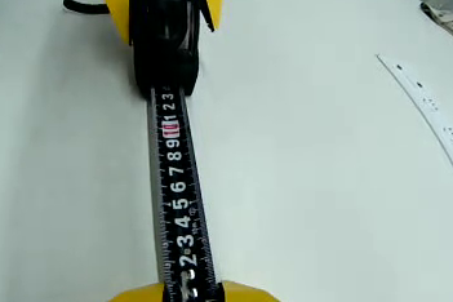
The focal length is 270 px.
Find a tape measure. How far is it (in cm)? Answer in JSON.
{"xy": [189, 276], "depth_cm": 11.7}
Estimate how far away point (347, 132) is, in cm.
19.0
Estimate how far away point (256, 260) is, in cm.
13.6
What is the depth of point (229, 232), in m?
0.144
